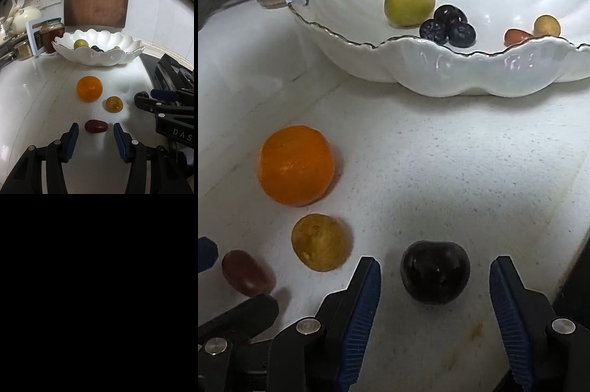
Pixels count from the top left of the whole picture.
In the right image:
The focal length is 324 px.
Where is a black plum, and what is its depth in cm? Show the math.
Pixel: (435, 271)
Edges: (400, 272), (470, 272)
Size in pixels = 470 - 400 = 70 px
True size ≈ 2.9 cm
Distance from the camera = focal length · true size / size in pixels = 324 · 2.9 / 70 = 13.4 cm
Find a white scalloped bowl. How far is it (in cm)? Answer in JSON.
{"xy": [482, 73], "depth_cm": 15.8}
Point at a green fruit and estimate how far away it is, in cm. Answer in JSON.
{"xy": [409, 0], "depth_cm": 24.7}
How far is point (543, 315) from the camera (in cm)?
8.2
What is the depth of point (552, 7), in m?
0.281
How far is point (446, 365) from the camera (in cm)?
11.7
